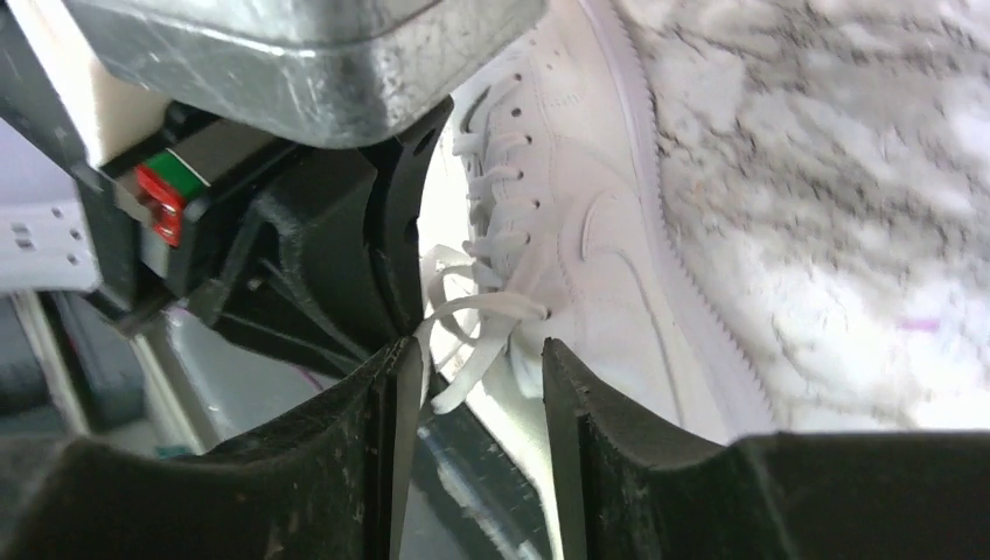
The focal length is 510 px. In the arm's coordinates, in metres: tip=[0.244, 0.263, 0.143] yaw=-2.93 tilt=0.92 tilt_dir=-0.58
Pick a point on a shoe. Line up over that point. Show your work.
Shoe: at (569, 259)
Where the gripper would land: (518, 331)
Gap right in the image: about 0.002 m
Gap up in the image: about 0.019 m
Image right, in the arm's axes = (cos(yaw), sin(yaw)) = (cos(-2.93), sin(-2.93)) = (-0.978, -0.210)
Image up, in the arm's axes = (-sin(yaw), cos(yaw)) = (0.210, -0.978)
Move = gap right * image right + gap up * image up = 0.002 * (-0.978, -0.210) + 0.019 * (0.210, -0.978) = (0.002, -0.019) m
Goal = tip + move = (0.244, 0.263) + (0.002, -0.019) = (0.246, 0.244) m
Distance to move = sqrt(0.002^2 + (-0.019)^2) = 0.019 m
Lined up before moving (within 0.02 m)? 0.019 < 0.02, so yes
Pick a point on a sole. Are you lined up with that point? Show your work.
Sole: at (733, 384)
Where the gripper would land: (518, 331)
Gap right in the image: about 0.038 m
Gap up in the image: about -0.044 m
Image right, in the arm's axes = (cos(yaw), sin(yaw)) = (cos(-2.93), sin(-2.93)) = (-0.978, -0.210)
Image up, in the arm's axes = (-sin(yaw), cos(yaw)) = (0.210, -0.978)
Move = gap right * image right + gap up * image up = 0.038 * (-0.978, -0.210) + (-0.044) * (0.210, -0.978) = (-0.046, 0.035) m
Goal = tip + move = (0.244, 0.263) + (-0.046, 0.035) = (0.198, 0.298) m
Distance to move = sqrt((-0.046)^2 + 0.035^2) = 0.058 m
Lined up (within 0.02 m)? 0.058 >= 0.02, so no
